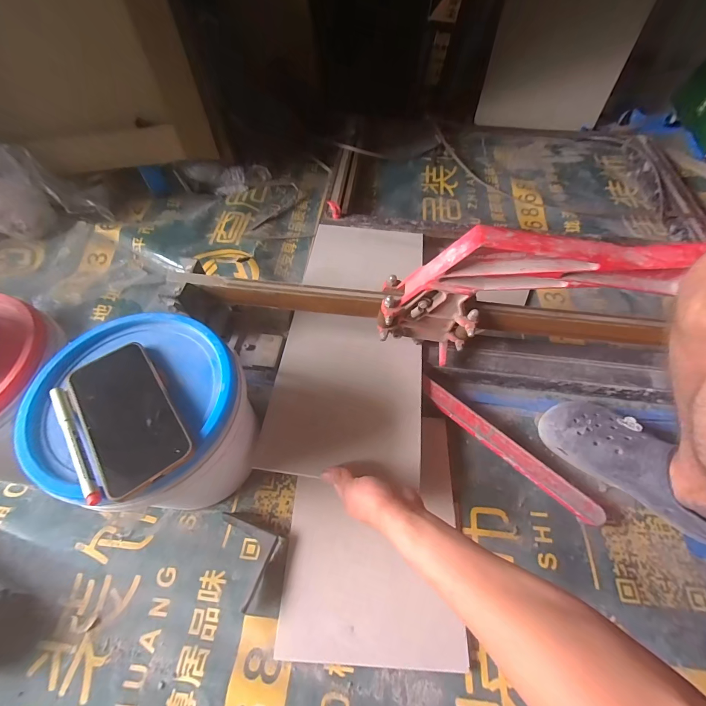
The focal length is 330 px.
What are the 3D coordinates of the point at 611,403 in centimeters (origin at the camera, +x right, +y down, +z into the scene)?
(44.0, 8.5, 56.1)

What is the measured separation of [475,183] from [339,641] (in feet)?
3.256

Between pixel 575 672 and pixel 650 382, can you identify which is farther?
pixel 650 382

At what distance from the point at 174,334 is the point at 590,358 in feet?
2.098

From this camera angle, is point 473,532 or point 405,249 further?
point 405,249

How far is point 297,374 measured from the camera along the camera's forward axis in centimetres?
52.0

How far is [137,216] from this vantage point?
2.571 feet

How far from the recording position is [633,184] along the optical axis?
90.3 cm

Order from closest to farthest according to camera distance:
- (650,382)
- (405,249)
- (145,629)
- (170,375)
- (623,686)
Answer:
(623,686), (170,375), (145,629), (650,382), (405,249)

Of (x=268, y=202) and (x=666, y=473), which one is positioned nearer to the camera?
(x=666, y=473)

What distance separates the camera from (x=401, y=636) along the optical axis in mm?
395

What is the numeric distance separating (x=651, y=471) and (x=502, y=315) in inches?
10.80

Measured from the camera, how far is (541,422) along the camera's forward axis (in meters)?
0.524

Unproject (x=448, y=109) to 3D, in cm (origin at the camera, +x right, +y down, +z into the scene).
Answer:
(29.4, -75.0, 101.3)

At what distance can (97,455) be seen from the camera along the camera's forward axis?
0.995ft

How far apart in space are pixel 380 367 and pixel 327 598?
12.47 inches

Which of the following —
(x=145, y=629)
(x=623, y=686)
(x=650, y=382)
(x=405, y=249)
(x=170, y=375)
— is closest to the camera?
(x=623, y=686)

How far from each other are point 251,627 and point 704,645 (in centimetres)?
54.7

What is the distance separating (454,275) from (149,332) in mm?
371

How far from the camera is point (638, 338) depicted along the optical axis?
1.532ft

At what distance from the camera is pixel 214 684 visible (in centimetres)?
37.3

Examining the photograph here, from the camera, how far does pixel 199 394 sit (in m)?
0.353

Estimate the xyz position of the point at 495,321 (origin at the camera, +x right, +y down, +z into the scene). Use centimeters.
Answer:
(20.3, -4.5, 47.1)
